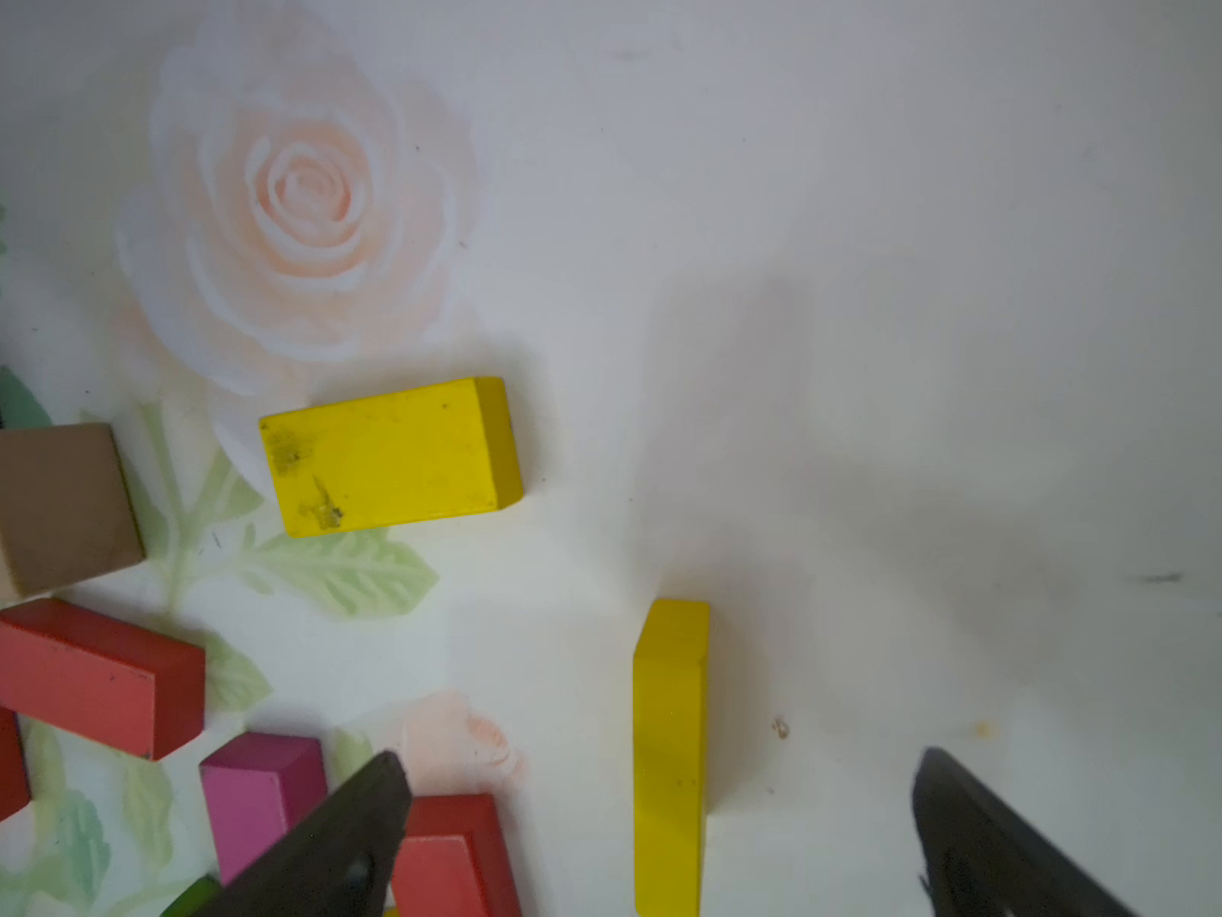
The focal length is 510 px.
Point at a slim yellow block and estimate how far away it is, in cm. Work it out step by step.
Location: (408, 456)
Edge pixels: (274, 483), (512, 438)
Apparent size = √((512 − 274)² + (483 − 438)²) = 242 px
Physical size ≈ 6.4 cm
Distance from the camera = focal length × physical size ÷ apparent size = 510 × 6.4 ÷ 242 = 13.5 cm
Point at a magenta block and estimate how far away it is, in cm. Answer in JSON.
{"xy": [266, 772], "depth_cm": 15.1}
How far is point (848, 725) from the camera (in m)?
0.135
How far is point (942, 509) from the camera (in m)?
0.122
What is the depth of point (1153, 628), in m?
0.119
